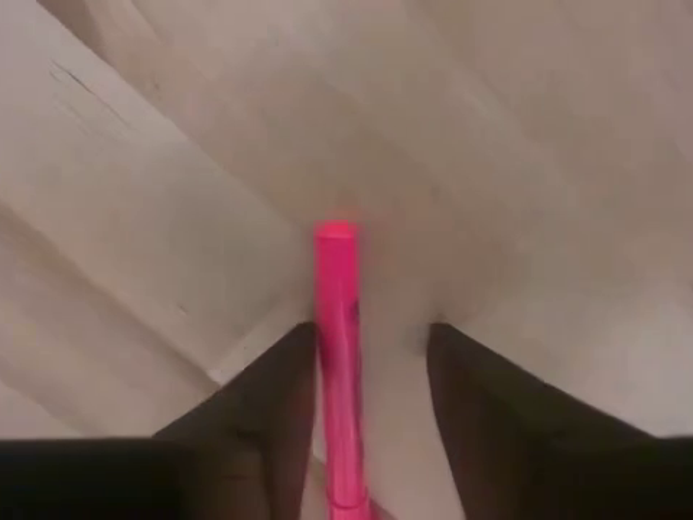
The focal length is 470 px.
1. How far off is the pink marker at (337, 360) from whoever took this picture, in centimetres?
10.7 centimetres
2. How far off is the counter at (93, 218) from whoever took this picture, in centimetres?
10.5 centimetres
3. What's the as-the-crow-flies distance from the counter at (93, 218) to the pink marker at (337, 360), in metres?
0.064 metres
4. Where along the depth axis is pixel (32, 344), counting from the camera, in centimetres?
12.1 centimetres
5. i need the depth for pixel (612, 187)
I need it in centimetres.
9.4 centimetres
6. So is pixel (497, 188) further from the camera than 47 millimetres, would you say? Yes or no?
yes
